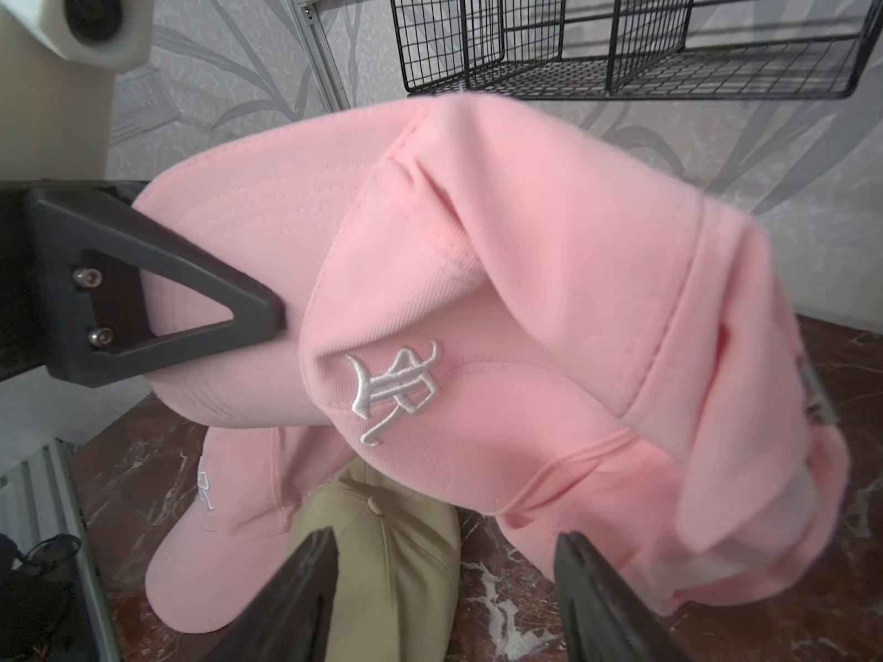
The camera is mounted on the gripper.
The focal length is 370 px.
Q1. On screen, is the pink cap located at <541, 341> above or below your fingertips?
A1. above

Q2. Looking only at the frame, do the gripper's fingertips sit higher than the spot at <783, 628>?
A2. yes

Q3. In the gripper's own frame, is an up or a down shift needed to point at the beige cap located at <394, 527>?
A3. down

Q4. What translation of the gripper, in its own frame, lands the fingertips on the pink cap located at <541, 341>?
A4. 0.023 m to the right, 0.045 m up and 0.019 m forward

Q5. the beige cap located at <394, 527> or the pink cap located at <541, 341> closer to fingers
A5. the pink cap

